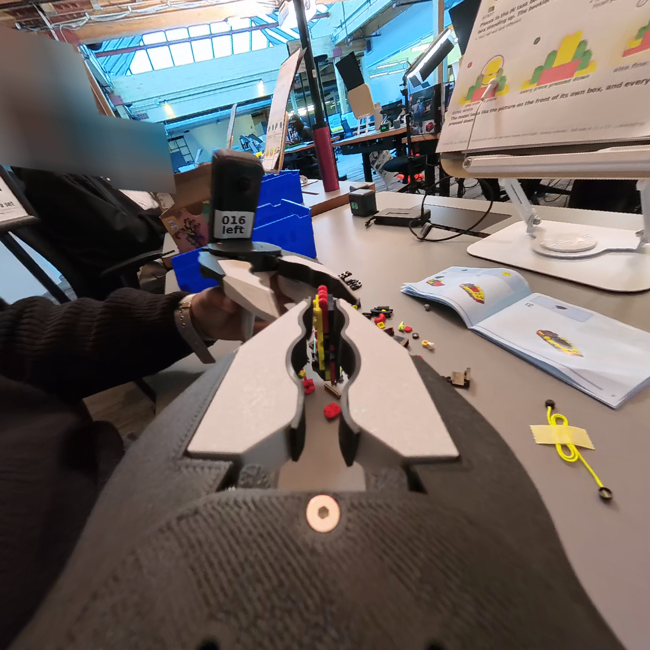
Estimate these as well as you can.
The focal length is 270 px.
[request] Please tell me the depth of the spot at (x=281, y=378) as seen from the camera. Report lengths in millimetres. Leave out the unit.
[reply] 84
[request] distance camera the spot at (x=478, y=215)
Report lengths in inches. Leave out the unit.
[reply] 23.1
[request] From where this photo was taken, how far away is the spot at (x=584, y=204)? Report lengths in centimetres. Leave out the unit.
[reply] 166.3
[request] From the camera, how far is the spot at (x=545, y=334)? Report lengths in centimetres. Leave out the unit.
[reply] 27.9
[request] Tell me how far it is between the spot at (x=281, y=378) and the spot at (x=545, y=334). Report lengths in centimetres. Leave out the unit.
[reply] 30.8
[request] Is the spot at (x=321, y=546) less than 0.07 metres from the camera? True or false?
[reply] true
